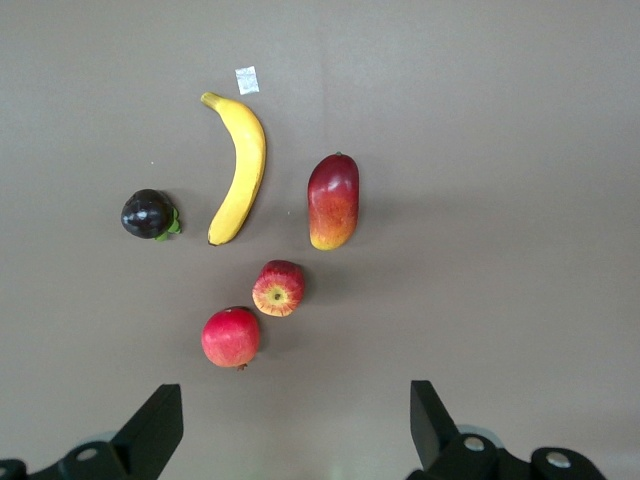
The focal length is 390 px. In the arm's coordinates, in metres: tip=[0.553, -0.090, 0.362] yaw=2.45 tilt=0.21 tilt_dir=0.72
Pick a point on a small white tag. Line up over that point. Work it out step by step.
Small white tag: pixel (247, 80)
Spot straight below the gripper: (322, 218)
Offset right in the picture ≈ -0.090 m
Offset up in the picture ≈ 0.163 m
Picture right, in the arm's axes = (cos(yaw), sin(yaw)) = (cos(2.45), sin(2.45)) = (-0.770, 0.638)
Picture up, in the arm's axes = (-sin(yaw), cos(yaw)) = (-0.638, -0.770)
Move = offset right * picture right + offset up * picture up = -0.090 * (-0.770, 0.638) + 0.163 * (-0.638, -0.770) = (-0.035, -0.183) m
New position = tip + move = (0.553, -0.090) + (-0.035, -0.183) = (0.518, -0.273) m
Length of the move = sqrt((-0.035)^2 + (-0.183)^2) = 0.186 m
Already lined up (within 0.02 m)? 0.186 >= 0.02, so no
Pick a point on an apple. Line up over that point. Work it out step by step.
Apple: pixel (278, 289)
Spot straight below the gripper: (322, 218)
Offset right in the picture ≈ -0.058 m
Offset up in the picture ≈ -0.090 m
Picture right, in the arm's axes = (cos(yaw), sin(yaw)) = (cos(2.45), sin(2.45)) = (-0.770, 0.638)
Picture up, in the arm's axes = (-sin(yaw), cos(yaw)) = (-0.638, -0.770)
Move = offset right * picture right + offset up * picture up = -0.058 * (-0.770, 0.638) + (-0.090) * (-0.638, -0.770) = (0.102, 0.032) m
New position = tip + move = (0.553, -0.090) + (0.102, 0.032) = (0.655, -0.058) m
Length of the move = sqrt(0.102^2 + 0.032^2) = 0.107 m
Already lined up (within 0.02 m)? 0.107 >= 0.02, so no
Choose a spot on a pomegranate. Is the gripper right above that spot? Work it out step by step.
Pomegranate: pixel (230, 339)
Spot straight below the gripper: (322, 218)
Offset right in the picture ≈ -0.124 m
Offset up in the picture ≈ -0.159 m
Picture right, in the arm's axes = (cos(yaw), sin(yaw)) = (cos(2.45), sin(2.45)) = (-0.770, 0.638)
Picture up, in the arm's axes = (-sin(yaw), cos(yaw)) = (-0.638, -0.770)
Move = offset right * picture right + offset up * picture up = -0.124 * (-0.770, 0.638) + (-0.159) * (-0.638, -0.770) = (0.197, 0.043) m
New position = tip + move = (0.553, -0.090) + (0.197, 0.043) = (0.750, -0.047) m
Length of the move = sqrt(0.197^2 + 0.043^2) = 0.202 m
Lined up (within 0.02 m)? 0.202 >= 0.02, so no
